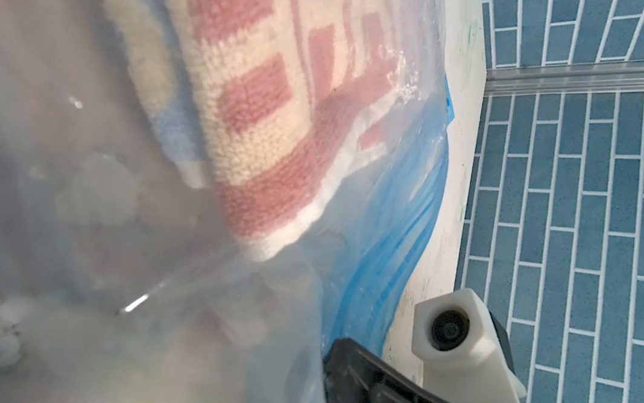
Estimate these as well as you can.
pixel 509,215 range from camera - 74.1 centimeters
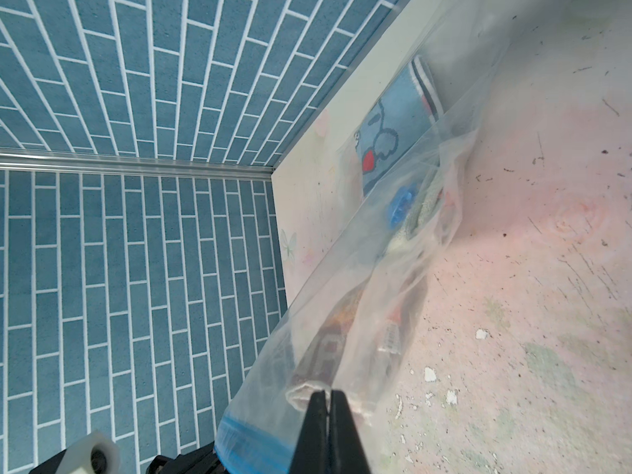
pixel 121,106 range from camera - 53.3 centimeters
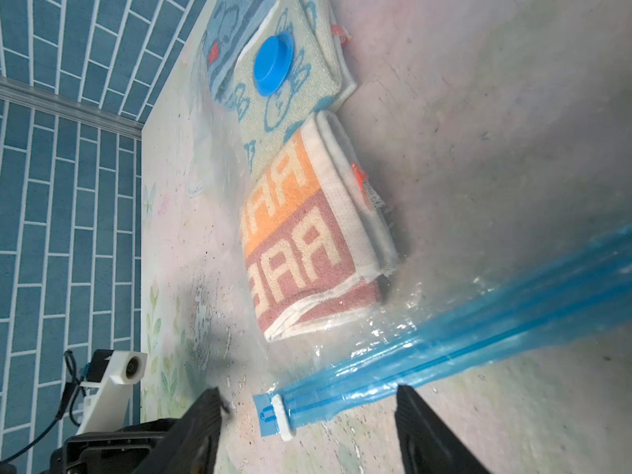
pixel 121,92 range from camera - 62.4 centimeters
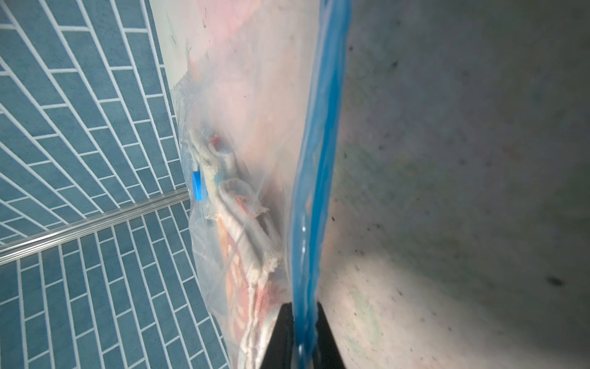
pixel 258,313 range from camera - 14.7 centimeters
